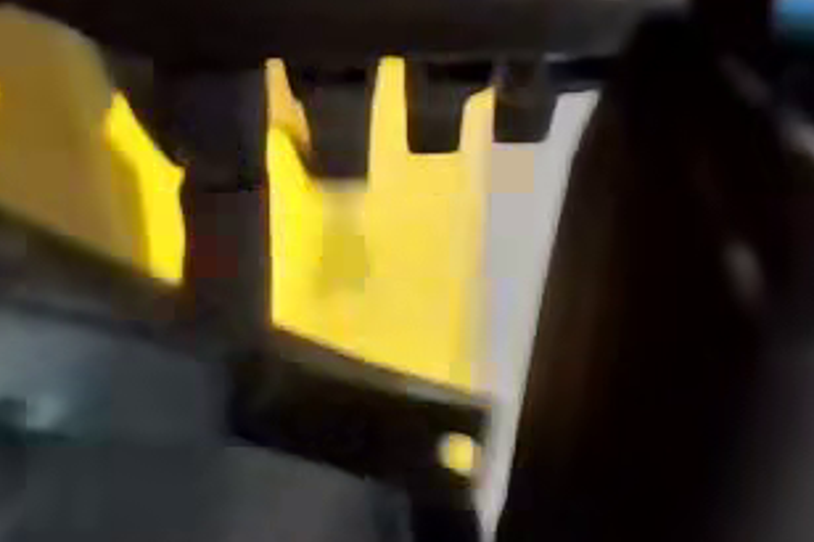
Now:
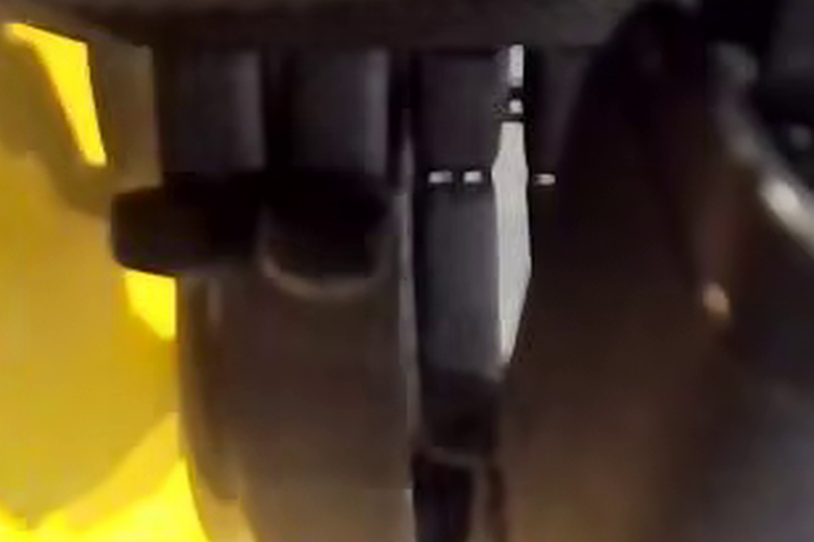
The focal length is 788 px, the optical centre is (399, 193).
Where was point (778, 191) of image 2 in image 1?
moved
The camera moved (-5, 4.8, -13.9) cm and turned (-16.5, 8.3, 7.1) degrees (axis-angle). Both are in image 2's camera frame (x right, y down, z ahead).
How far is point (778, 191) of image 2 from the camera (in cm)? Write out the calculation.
Match in image 1: it moved, so can't triangulate
Estimated depth ~ 4.4 cm
